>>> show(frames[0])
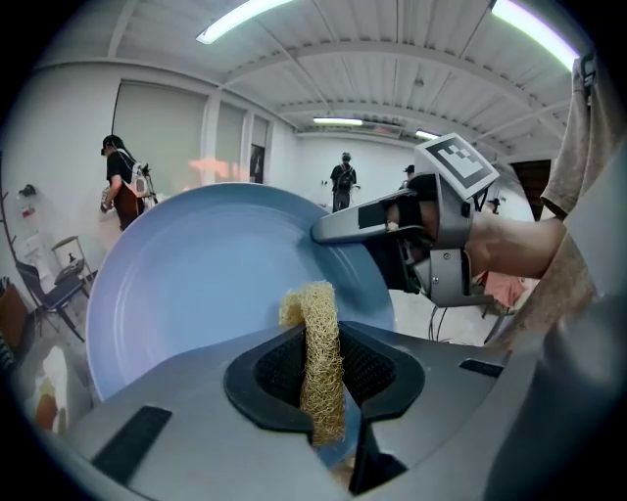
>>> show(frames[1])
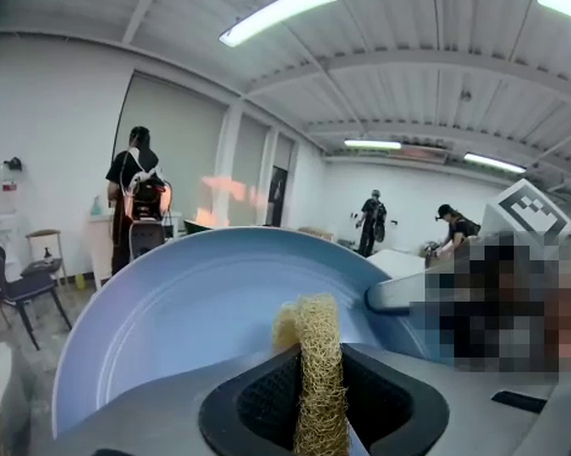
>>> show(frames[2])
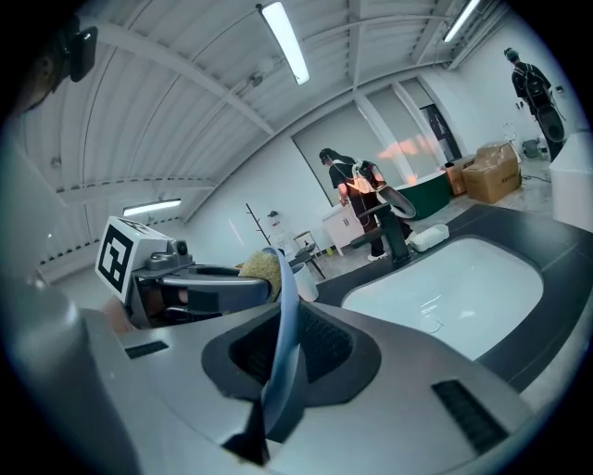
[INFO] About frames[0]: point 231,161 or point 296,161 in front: Point 231,161.
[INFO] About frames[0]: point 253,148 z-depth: 308 centimetres.
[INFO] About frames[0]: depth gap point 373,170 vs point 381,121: 108 centimetres.
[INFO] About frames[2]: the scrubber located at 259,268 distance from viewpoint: 14 centimetres.
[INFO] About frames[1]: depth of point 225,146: 300 centimetres.
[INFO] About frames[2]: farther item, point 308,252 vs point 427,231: Point 308,252.
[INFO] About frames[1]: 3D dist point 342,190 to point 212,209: 347 centimetres.
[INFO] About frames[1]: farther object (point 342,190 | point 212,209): Point 342,190.
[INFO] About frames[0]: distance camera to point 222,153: 235 centimetres.
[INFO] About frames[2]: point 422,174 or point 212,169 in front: Point 422,174.
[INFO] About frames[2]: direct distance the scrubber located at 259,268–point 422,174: 344 centimetres.
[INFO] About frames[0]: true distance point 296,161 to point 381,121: 293 centimetres.
